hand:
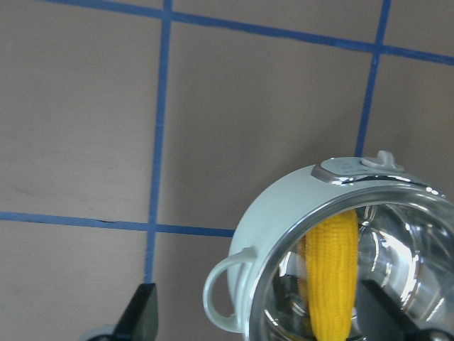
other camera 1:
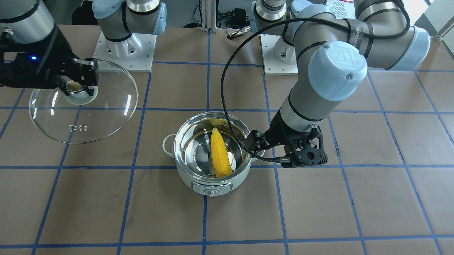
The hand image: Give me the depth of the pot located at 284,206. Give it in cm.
27.6
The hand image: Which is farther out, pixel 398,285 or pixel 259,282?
pixel 398,285
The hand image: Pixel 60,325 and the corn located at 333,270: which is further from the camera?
pixel 60,325
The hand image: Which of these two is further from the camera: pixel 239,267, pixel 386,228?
pixel 386,228
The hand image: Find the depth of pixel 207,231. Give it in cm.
39.5
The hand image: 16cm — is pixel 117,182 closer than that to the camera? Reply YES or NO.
NO
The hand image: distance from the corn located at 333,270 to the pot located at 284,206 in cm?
9.6
